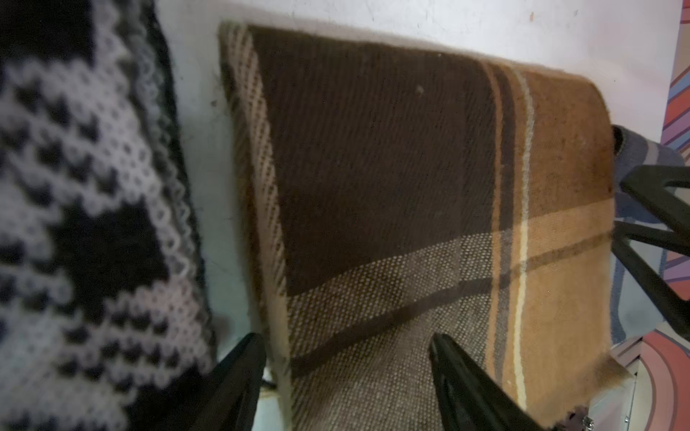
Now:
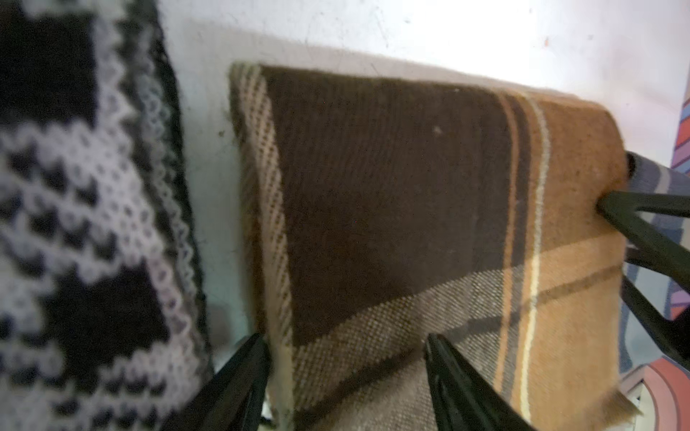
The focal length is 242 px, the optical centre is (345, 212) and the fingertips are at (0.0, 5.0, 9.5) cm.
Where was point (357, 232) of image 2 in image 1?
[346, 187]
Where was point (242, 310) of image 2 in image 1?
[240, 276]
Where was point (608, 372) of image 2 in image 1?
[600, 339]
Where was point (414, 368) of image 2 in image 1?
[408, 327]
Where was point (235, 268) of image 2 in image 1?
[231, 234]
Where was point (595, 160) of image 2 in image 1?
[580, 128]
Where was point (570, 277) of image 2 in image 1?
[559, 243]
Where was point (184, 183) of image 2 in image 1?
[179, 149]
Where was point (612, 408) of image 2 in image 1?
[604, 372]
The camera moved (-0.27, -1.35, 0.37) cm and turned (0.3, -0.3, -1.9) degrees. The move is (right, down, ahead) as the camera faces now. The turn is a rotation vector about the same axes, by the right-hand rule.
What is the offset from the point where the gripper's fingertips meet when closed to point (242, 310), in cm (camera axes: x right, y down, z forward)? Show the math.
Same point in image 1: (240, 276)
Lens distortion: small
With the camera's turn undone = (240, 276) rotated by (-0.3, 0.3, 1.9) degrees = (239, 274)
Disparity in y = 274 - 310 = -36 px
Pixels from centre = 274 - 212 = 62 px
Depth = (focal length * move down - pixels from centre * move ahead) / disparity = (242 * (-1.35) - 62 * 0.37) / (-36) = (-326.7 - 22.94) / (-36) = -349.64 / (-36) = 9.7 cm
Right of the camera: about -4.1 cm
Down from the camera: about 3.7 cm
From the fingertips = (right, down, depth) - fingertips = (-4.1, 3.7, 9.7) - (0.0, 5.0, 9.5) = (-4.1, -1.3, 0.2) cm
Between the fingers? maybe
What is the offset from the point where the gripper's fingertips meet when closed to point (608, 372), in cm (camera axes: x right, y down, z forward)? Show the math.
Same point in image 1: (600, 339)
Lens distortion: small
With the camera's turn undone = (600, 339) rotated by (-0.3, 0.3, 1.9) degrees = (599, 350)
Disparity in y = 350 - 372 = -22 px
Pixels from centre = 350 - 212 = 138 px
Depth = (focal length * move down - pixels from centre * move ahead) / disparity = (242 * (-1.35) - 138 * 0.37) / (-22) = (-326.7 - 51.06) / (-22) = -377.76 / (-22) = 17.2 cm
Right of the camera: about 18.8 cm
Down from the camera: about 10.8 cm
From the fingertips = (right, down, depth) - fingertips = (18.8, 10.8, 17.2) - (0.0, 5.0, 9.5) = (18.8, 5.8, 7.7) cm
Between the fingers? no
